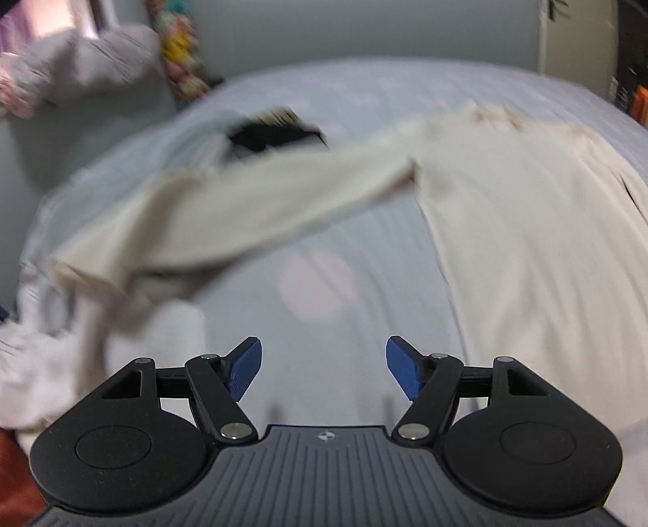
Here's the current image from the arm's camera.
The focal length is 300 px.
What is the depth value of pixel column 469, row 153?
374 millimeters.

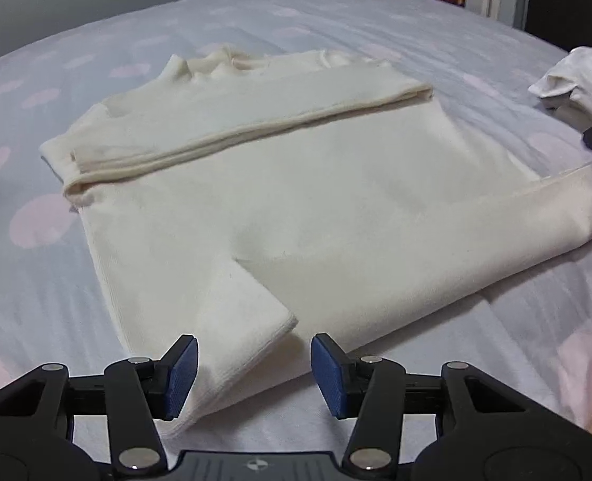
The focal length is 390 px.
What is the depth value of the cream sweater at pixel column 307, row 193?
295 millimeters.

